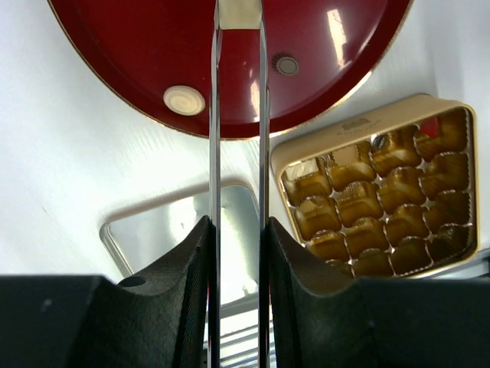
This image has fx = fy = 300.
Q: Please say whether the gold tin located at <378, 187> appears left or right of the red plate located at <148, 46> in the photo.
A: right
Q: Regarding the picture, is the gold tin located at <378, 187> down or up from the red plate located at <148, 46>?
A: down
